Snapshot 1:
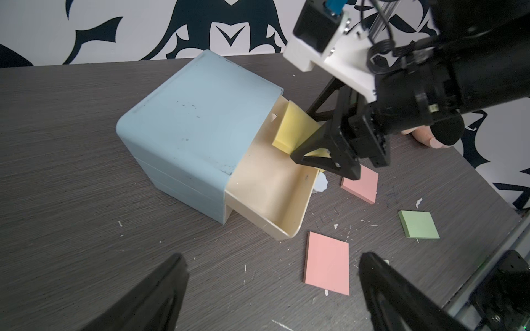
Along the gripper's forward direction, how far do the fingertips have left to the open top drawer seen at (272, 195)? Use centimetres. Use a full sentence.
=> Along the gripper's pointing direction, the open top drawer seen at (272, 195) lies ahead of the fingertips by 14.9 cm.
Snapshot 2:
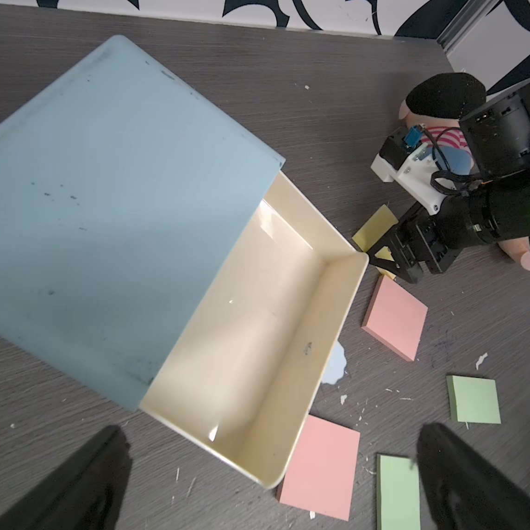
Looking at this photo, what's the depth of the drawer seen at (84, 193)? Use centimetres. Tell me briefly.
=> The drawer seen at (84, 193) sits 15.8 cm from the camera.
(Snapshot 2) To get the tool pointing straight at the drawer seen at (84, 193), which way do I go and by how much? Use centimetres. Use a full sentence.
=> The sideways and vertical offset from the gripper's axis to the drawer seen at (84, 193) is 9.3 cm to the left and 4.8 cm up.
